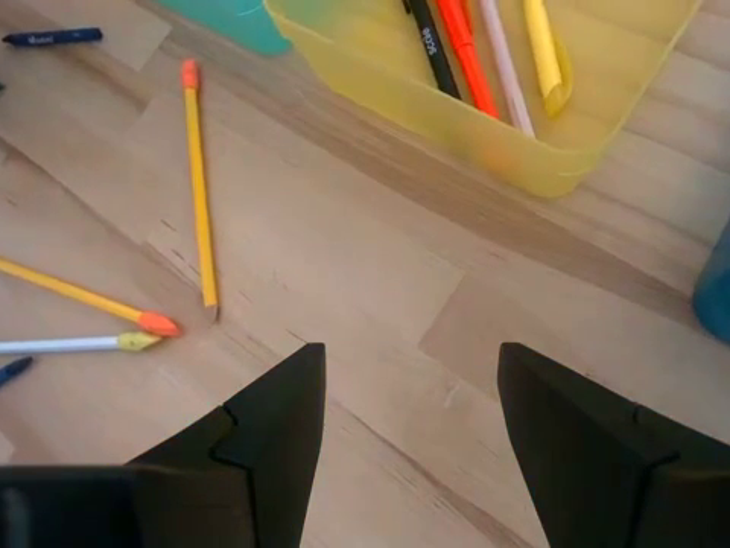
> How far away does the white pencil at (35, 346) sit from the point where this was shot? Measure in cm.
It's 30.3 cm away.
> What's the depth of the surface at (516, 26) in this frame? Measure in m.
0.282 m or so.
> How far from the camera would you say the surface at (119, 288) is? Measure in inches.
About 12.0 in from the camera.
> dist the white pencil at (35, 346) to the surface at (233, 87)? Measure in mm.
Around 202 mm, point to point.
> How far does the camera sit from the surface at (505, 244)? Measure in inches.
Maybe 10.0 in.
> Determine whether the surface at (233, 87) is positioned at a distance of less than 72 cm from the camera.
Yes.
